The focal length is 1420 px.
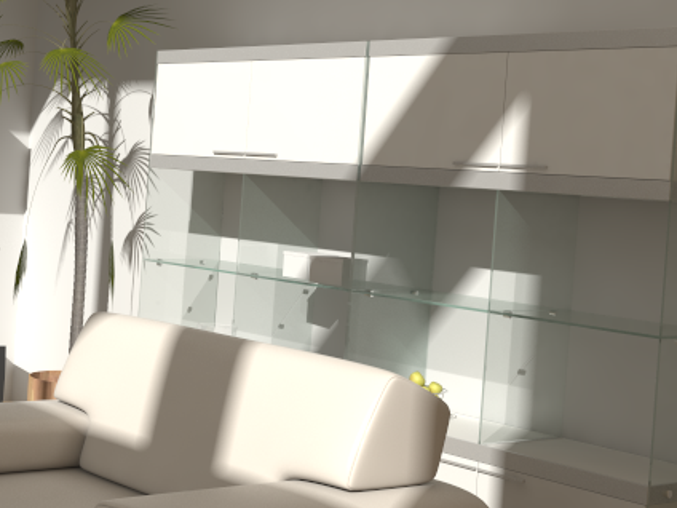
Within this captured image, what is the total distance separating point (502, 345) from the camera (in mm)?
4451

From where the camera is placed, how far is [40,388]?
244 inches

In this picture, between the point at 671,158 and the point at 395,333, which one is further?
the point at 395,333

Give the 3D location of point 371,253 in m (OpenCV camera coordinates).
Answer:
(0.11, 0.00, 4.89)

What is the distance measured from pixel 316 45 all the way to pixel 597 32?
46.8 inches

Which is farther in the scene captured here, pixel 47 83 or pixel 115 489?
pixel 47 83

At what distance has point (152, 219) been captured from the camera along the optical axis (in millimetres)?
5729

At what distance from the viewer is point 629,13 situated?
453 cm

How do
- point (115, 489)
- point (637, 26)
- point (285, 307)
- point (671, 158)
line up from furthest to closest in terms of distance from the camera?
point (285, 307), point (637, 26), point (671, 158), point (115, 489)

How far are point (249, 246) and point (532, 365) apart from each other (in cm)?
126

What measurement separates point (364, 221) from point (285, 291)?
0.71 metres

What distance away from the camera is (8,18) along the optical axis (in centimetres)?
699

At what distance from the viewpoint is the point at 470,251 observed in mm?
4991

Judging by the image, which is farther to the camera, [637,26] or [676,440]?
[637,26]

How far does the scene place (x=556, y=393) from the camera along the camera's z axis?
4.66 meters

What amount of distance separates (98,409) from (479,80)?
157 centimetres

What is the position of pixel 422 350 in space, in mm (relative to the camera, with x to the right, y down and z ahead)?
(293, 341, 5101)

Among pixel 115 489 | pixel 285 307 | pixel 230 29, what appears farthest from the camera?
pixel 230 29

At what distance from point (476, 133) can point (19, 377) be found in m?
3.53

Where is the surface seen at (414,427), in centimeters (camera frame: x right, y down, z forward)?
(17, 40, 330)

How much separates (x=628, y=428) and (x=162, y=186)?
86.0 inches

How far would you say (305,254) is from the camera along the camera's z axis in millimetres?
5155

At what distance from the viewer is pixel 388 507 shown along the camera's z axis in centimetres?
315
